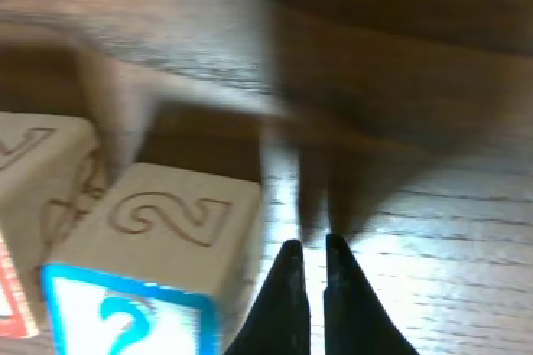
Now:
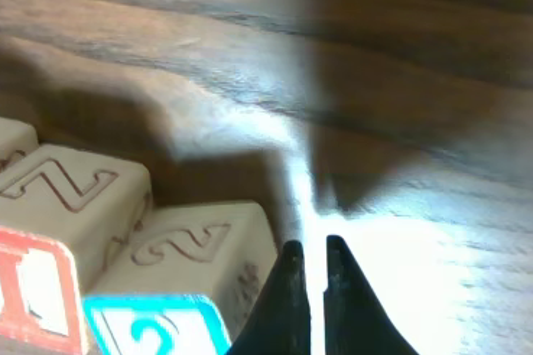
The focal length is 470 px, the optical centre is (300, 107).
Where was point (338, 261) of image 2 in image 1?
on the gripper
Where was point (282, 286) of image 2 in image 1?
on the gripper
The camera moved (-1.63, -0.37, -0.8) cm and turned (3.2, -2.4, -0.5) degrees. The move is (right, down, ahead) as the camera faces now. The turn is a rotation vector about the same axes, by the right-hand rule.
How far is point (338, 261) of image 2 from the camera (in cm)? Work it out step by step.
Same point in image 1: it moves with the camera, so can't triangulate
Depth by eye ≈ 8.1 cm
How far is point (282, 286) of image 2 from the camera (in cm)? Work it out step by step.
Same point in image 1: it moves with the camera, so can't triangulate
Depth by eye ≈ 7.3 cm
